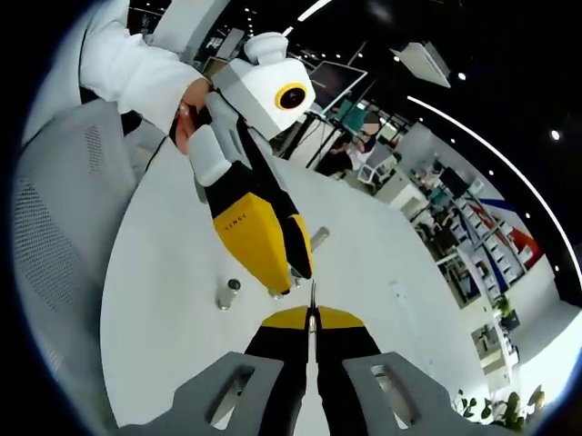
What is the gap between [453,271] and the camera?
343.8 centimetres

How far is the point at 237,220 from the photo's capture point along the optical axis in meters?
0.092

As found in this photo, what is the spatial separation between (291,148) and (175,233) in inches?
30.71

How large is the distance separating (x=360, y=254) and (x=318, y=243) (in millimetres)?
177

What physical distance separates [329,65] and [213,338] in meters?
0.994

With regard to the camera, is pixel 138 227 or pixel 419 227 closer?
pixel 138 227

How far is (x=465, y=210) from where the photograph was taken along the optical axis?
147.44 inches

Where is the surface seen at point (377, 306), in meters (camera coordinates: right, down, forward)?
(0.161, 0.181, 0.366)

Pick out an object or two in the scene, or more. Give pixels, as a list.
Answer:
- thin cotter pin [313, 294]

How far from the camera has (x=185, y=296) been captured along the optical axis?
7.42 inches

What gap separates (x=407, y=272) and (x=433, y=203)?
11.661ft

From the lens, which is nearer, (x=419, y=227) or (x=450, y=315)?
(x=450, y=315)

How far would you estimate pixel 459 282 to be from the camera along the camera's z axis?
3275 millimetres

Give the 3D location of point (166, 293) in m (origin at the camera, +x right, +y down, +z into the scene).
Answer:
(-0.161, 0.085, 0.176)

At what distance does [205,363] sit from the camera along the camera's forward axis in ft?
0.484

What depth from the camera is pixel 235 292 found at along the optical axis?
0.182 metres

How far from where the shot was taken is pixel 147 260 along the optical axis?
0.185 meters

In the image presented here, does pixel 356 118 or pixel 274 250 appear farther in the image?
pixel 356 118
